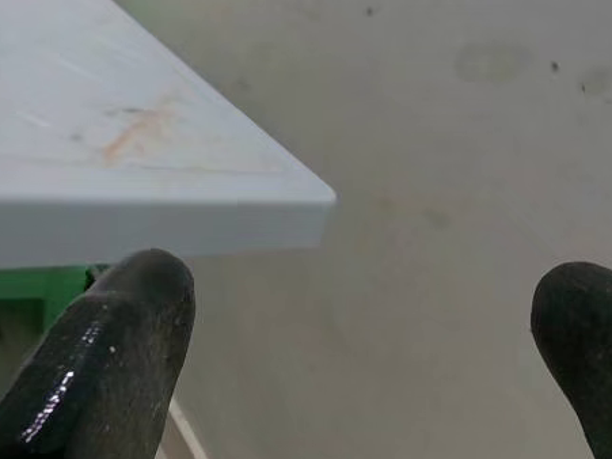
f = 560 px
Question: What depth would a depth sensor at the camera report for the point at (282, 163)?
Answer: 17.8 inches

Question: What depth does the camera see the point at (113, 140) at?
Answer: 14.3 inches

Question: Estimate the distance between the camera and the point at (135, 196).
Answer: 12.2 inches

